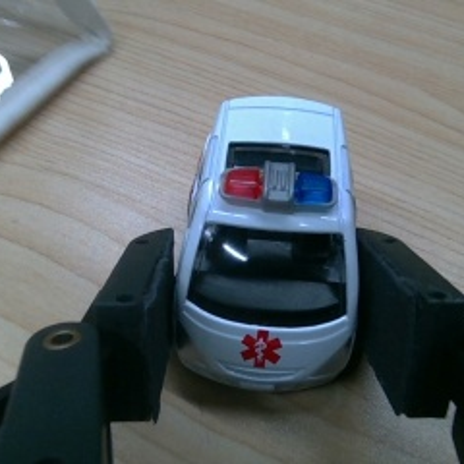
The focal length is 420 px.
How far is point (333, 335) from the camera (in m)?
0.079
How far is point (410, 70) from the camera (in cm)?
16.3
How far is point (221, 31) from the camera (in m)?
0.175
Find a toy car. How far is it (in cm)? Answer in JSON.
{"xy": [265, 269], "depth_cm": 8.1}
